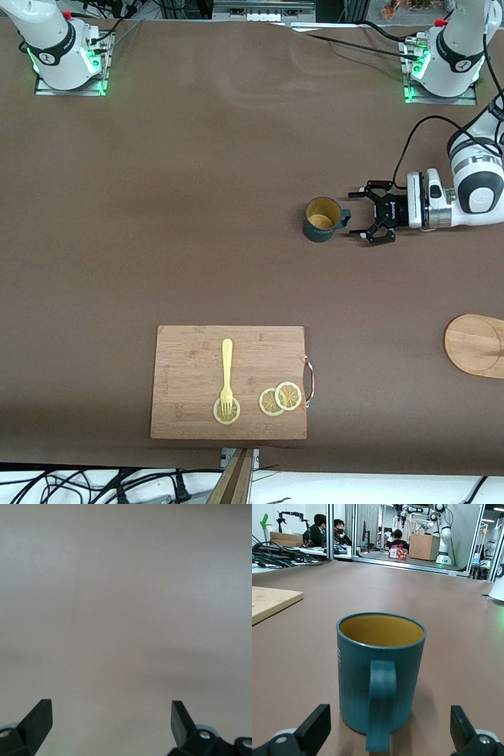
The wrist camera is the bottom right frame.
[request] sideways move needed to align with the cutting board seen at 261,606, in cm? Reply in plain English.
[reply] Lining my fingers up with the cutting board seen at 261,606 takes a sideways move of 27.9 centimetres left.
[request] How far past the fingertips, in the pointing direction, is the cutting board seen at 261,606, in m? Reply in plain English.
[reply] Along the tool axis, the cutting board seen at 261,606 sits beyond the tool tip by 0.253 metres.
